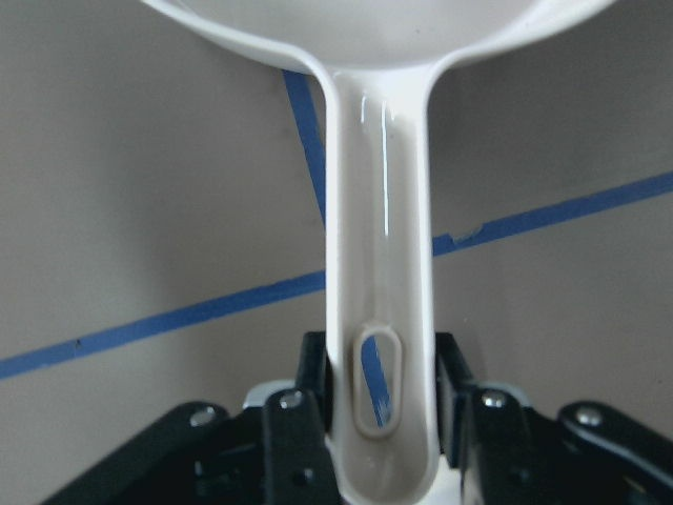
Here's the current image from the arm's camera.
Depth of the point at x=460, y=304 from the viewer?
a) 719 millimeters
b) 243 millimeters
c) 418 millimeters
b
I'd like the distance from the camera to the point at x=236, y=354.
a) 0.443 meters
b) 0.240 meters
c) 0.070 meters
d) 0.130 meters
b
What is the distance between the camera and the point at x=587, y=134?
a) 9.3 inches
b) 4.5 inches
a
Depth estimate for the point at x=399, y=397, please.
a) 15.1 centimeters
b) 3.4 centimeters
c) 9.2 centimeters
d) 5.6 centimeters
a
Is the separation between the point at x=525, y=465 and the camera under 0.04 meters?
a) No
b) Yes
a
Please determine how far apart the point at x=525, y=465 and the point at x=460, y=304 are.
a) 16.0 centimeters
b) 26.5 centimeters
a
